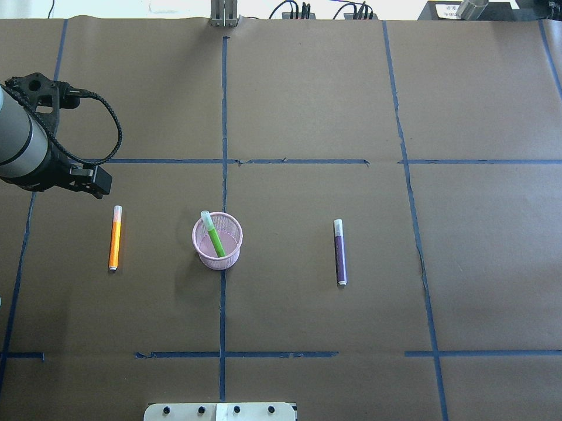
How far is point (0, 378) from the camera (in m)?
0.737
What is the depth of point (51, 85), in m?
0.497
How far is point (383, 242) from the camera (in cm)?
83.4
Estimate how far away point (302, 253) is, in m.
0.825
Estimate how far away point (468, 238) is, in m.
0.841
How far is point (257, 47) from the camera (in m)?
1.013
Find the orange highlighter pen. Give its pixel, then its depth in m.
(113, 261), 0.809 m
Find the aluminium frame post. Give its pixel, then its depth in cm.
(223, 13), 99.3 cm
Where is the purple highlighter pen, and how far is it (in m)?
(338, 227), 0.840 m
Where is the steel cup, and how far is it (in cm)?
(468, 10), 107.5 cm
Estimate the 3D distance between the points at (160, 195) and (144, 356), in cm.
32.4
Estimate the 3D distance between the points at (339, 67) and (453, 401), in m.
0.746
